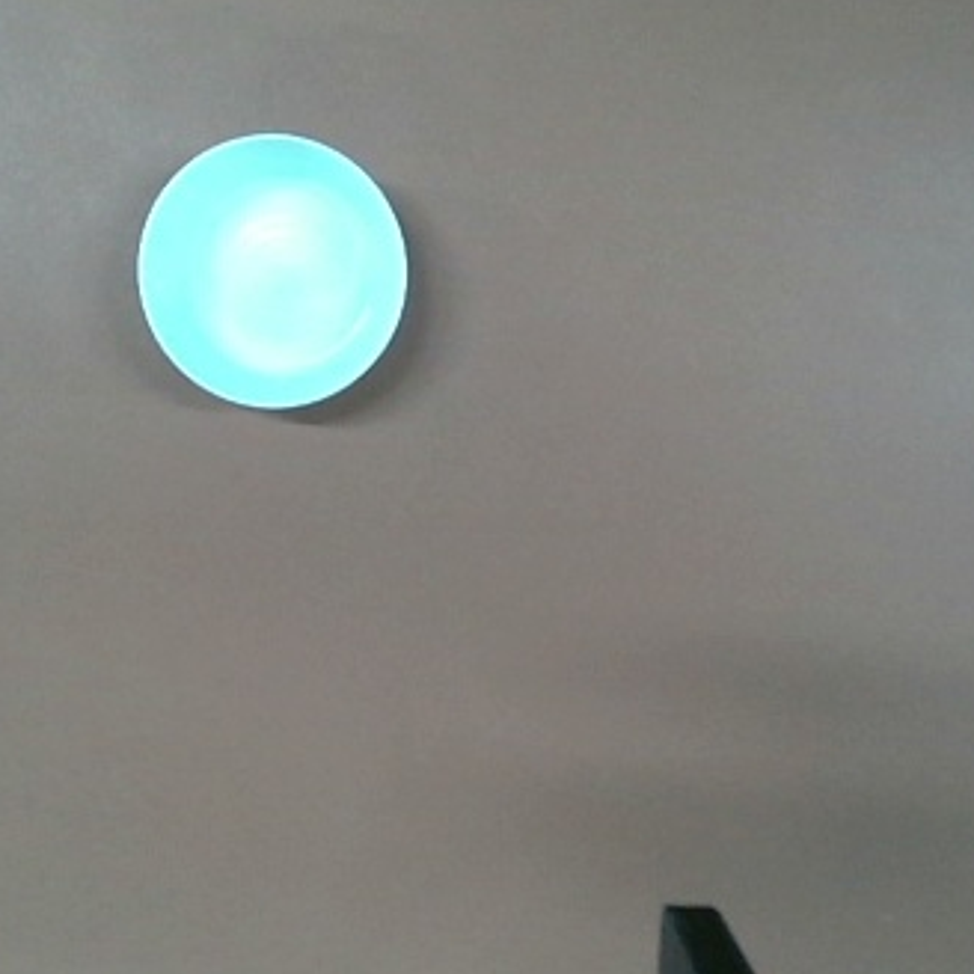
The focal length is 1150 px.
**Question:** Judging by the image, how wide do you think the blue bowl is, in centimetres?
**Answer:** Approx. 12.2 cm.

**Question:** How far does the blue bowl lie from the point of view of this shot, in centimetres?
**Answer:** Approx. 54.9 cm.

